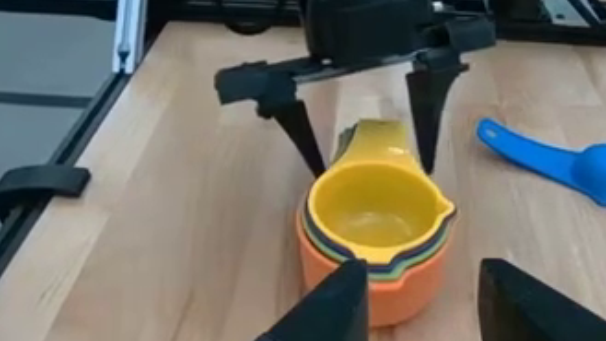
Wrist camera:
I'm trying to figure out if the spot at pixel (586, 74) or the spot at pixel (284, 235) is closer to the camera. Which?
the spot at pixel (284, 235)
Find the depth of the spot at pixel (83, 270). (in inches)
14.4 in
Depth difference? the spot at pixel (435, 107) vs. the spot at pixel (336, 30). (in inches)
2.5 in
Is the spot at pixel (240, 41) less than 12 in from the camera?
no
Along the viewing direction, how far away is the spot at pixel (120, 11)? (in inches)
21.8 in
